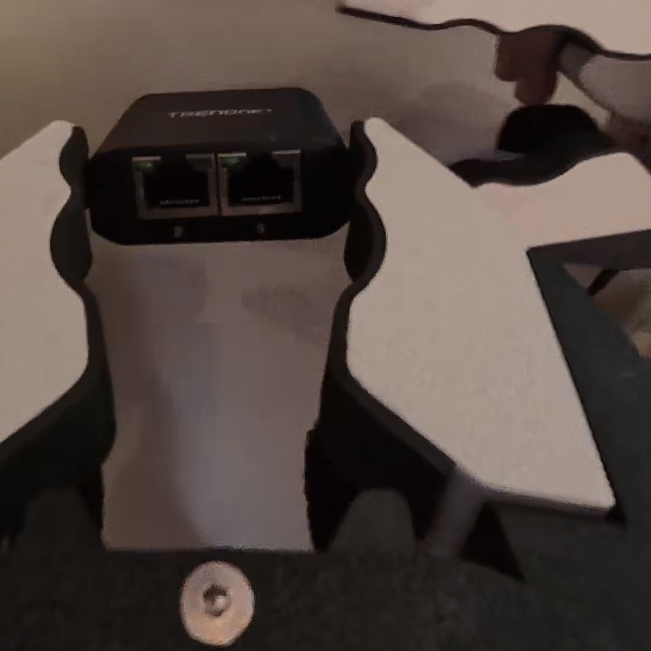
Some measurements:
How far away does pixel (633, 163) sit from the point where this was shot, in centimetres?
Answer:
18.3 cm
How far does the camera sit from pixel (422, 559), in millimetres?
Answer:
60 mm
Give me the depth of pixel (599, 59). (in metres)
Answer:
0.200 m
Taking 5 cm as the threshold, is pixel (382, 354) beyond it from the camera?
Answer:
yes
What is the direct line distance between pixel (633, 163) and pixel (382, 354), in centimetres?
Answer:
13.9 cm
